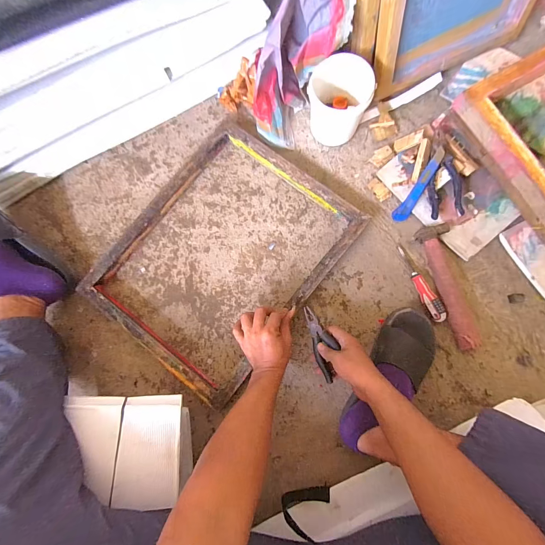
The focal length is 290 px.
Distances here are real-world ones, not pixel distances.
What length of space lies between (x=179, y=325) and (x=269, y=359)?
0.23 metres

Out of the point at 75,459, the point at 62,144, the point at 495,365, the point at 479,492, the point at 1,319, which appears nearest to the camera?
the point at 479,492

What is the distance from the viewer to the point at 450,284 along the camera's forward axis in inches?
23.23

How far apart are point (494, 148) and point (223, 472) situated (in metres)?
0.74

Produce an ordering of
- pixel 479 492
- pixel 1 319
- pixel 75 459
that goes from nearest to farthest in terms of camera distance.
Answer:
pixel 479 492 → pixel 75 459 → pixel 1 319

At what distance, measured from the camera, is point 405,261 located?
2.080 ft

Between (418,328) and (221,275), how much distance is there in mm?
413

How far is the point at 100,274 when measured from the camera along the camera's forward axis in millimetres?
611

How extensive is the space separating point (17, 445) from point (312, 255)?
590mm

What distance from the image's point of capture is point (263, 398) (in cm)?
46.2

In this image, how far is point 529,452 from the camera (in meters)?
0.37

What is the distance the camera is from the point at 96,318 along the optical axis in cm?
62.7

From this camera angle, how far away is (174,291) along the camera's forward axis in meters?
0.64

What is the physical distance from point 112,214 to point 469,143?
0.80 metres

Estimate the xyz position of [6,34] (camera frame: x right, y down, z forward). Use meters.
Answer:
(-0.399, -0.355, 0.452)

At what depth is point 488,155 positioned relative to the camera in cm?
61.9

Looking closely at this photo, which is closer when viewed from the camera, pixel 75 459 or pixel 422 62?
pixel 75 459

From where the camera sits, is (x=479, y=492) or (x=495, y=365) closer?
(x=479, y=492)

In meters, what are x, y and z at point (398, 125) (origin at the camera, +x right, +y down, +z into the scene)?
(0.288, -0.332, 0.685)

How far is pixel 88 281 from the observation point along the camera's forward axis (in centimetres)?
60.3

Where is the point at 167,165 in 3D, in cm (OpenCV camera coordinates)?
(-24.3, -24.5, 68.5)

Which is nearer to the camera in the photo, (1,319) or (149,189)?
(1,319)

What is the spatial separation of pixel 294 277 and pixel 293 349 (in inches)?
6.07
